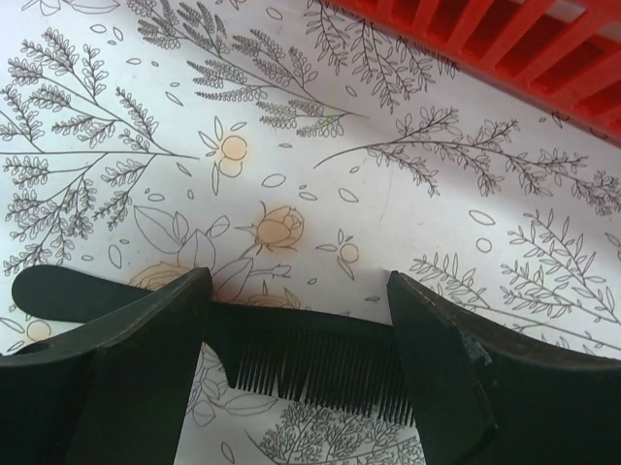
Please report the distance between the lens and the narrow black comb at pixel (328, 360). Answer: 15.0 centimeters from the camera.
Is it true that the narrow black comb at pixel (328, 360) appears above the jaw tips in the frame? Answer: No.
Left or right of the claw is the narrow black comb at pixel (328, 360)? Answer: Easy: right.
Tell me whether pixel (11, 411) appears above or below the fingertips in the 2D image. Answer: Pixel (11, 411) appears below the fingertips in the 2D image.
